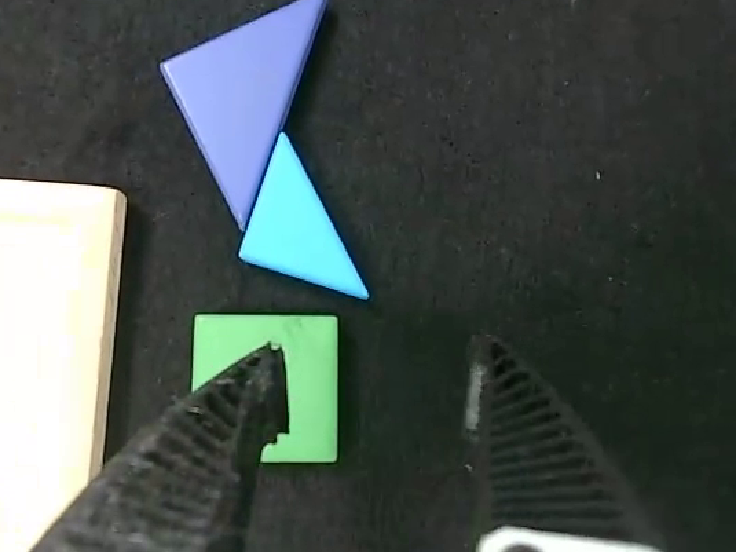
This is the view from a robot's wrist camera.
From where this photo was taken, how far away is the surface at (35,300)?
About 0.158 m.
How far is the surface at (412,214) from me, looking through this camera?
About 0.171 m.
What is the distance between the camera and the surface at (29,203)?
About 0.159 m.
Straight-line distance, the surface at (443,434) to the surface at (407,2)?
About 0.120 m.
